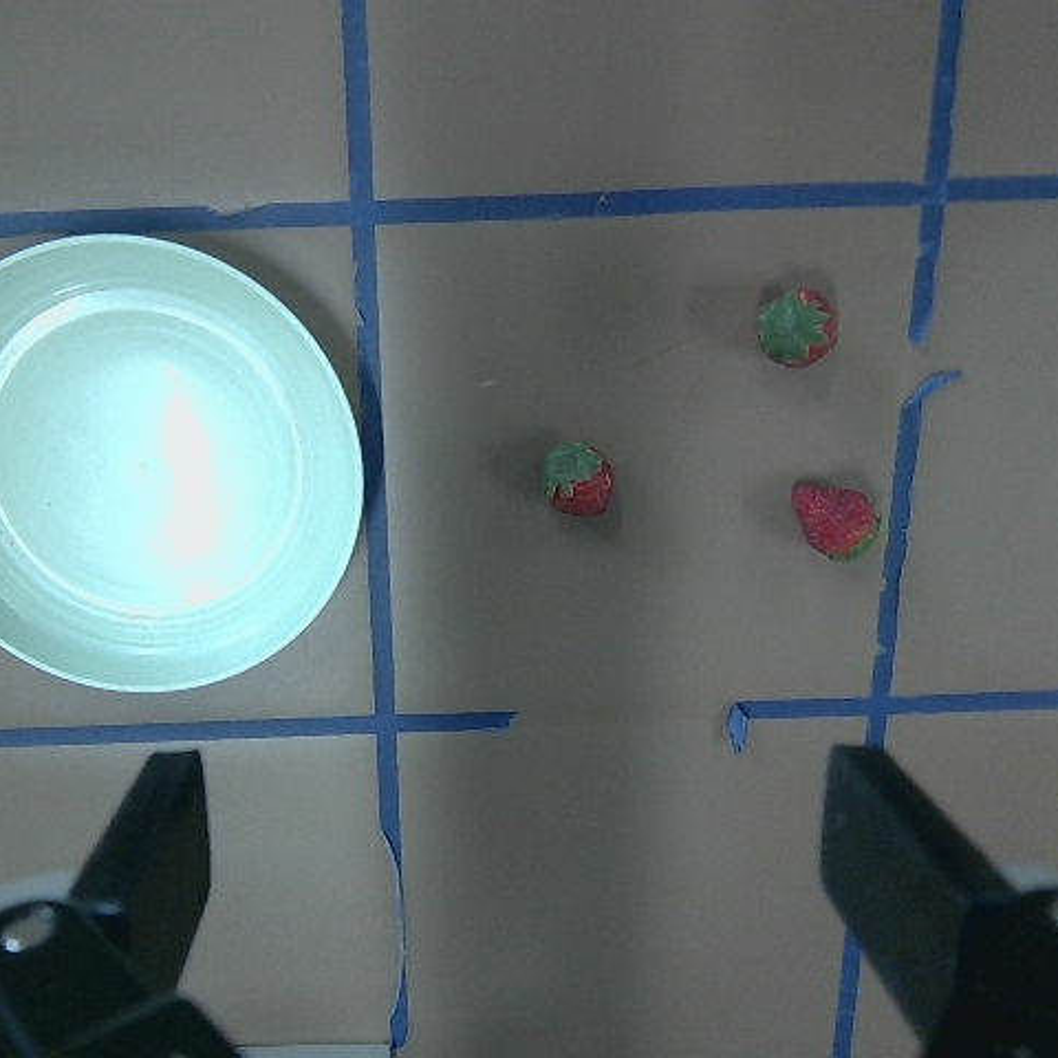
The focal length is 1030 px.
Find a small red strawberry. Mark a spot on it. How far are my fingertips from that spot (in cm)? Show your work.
Where the fingertips would meet: pixel (513, 775), depth ≈ 15.9 cm
Small red strawberry: pixel (840, 519), depth ≈ 44.7 cm
Ahead = object depth − fingertip depth = 44.7 − 15.9 = 28.8 cm
Right of the fingertips ≈ 16.3 cm
Down from the fingertips ≈ -4.1 cm
Total distance = √(ahead² + right² + down²) = √(28.8² + 16.3² + (-4.1)²) = 33.3 cm
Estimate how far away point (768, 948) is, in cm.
54.3
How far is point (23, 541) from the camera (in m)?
0.463
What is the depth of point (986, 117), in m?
0.423
